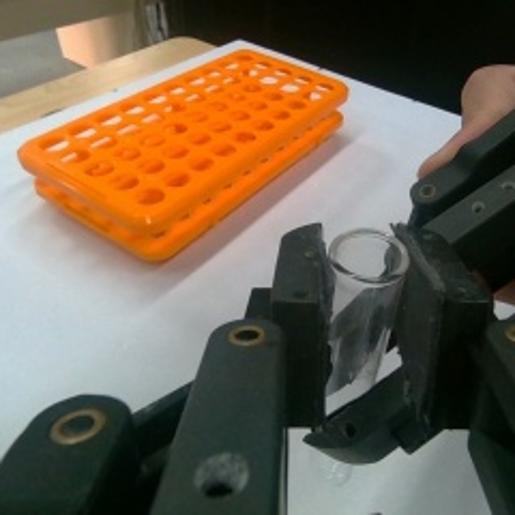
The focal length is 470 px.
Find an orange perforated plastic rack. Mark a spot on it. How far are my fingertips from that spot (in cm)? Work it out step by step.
Where the fingertips would meet: pixel (352, 265), depth: about 11.2 cm
Orange perforated plastic rack: pixel (149, 168), depth: about 30.6 cm
Ahead = object depth - fingertip depth = 30.6 - 11.2 = 19.4 cm
Right of the fingertips: about -11.6 cm
Down from the fingertips: about -6.1 cm
Total distance = sqrt(ahead^2 + right^2 + down^2) = sqrt(19.4^2 + (-11.6)^2 + (-6.1)^2) = 23.4 cm
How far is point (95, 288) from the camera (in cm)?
28.6
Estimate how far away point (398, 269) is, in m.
0.092
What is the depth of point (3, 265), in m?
0.293
